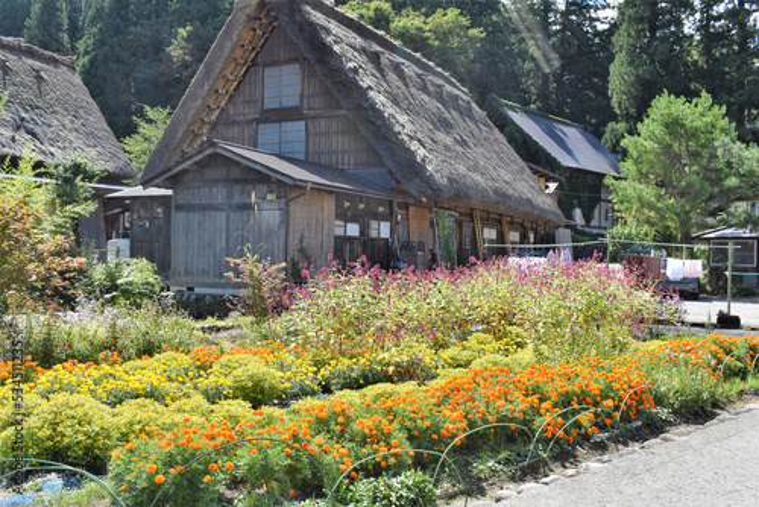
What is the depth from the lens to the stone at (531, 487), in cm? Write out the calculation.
Edges: (517, 492), (544, 485)
Actual size across the line of sight ≈ 20.2 cm
Size in pixels = √((544 - 517)² + (492 - 485)²) = 28 px
Focal length ≈ 660 px
Distance from the camera = focal length · actual size / size in pixels = 660 · 20.2 / 28 = 476.1 cm
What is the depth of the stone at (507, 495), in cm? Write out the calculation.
Edges: (493, 499), (516, 491)
Actual size across the line of sight ≈ 17.1 cm
Size in pixels = √((516 - 493)² + (499 - 491)²) = 24 px
Distance from the camera = focal length · actual size / size in pixels = 660 · 17.1 / 24 = 470.3 cm
